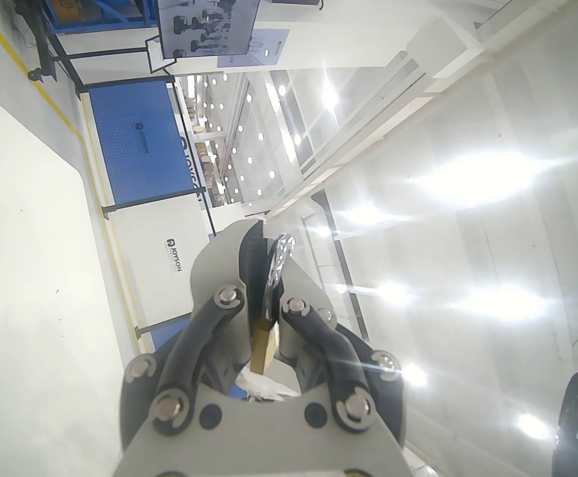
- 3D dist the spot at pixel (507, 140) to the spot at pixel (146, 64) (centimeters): 655
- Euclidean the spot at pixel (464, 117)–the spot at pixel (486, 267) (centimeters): 329
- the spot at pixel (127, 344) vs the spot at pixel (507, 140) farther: spot at pixel (507, 140)
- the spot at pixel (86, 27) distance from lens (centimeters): 197
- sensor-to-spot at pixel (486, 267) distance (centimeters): 544
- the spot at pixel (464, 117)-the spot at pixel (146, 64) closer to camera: spot at pixel (146, 64)
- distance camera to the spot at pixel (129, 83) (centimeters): 288
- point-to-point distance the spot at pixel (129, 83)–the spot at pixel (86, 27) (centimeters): 92
